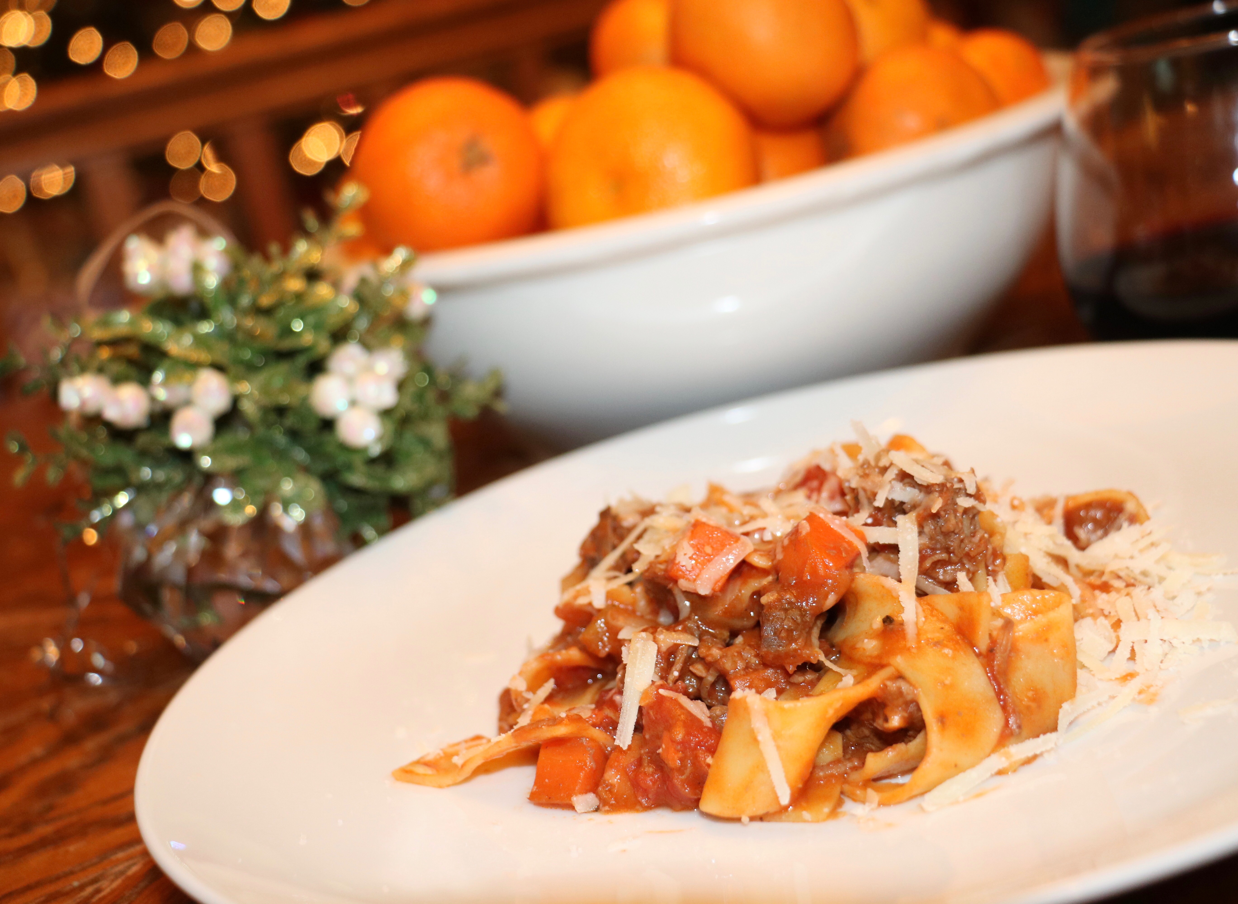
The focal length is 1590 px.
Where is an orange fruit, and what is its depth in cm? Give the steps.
Position in the image: (646, 147)
Opposite edges: (547, 175), (745, 120)
Size in pixels = sqrt((745 - 547)^2 + (175 - 120)^2) = 205 px
Real size ≈ 6.3 cm
Distance from the camera = focal length * real size / size in pixels = 1590 * 6.3 / 205 = 48.9 cm
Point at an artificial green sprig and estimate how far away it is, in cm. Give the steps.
Position in the image: (264, 389)
Opposite edges: (8, 437), (498, 374)
Size in pixels = sqrt((498 - 8)^2 + (437 - 374)^2) = 494 px
Real size ≈ 14.3 cm
Distance from the camera = focal length * real size / size in pixels = 1590 * 14.3 / 494 = 46.0 cm
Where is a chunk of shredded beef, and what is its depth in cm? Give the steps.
Position in the image: (940, 530)
Opposite edges: (848, 489), (1004, 562)
Size in pixels = sqrt((1004 - 848)^2 + (562 - 489)^2) = 172 px
Real size ≈ 3.9 cm
Distance from the camera = focal length * real size / size in pixels = 1590 * 3.9 / 172 = 36.1 cm
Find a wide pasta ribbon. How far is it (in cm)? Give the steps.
Position in the image: (774, 748)
Opposite edges: (702, 808), (893, 669)
Size in pixels = sqrt((893 - 702)^2 + (808 - 669)^2) = 236 px
Real size ≈ 5.0 cm
Distance from the camera = focal length * real size / size in pixels = 1590 * 5.0 / 236 = 33.7 cm
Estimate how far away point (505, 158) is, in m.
0.508
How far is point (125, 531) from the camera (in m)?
0.448
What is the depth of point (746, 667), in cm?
35.8
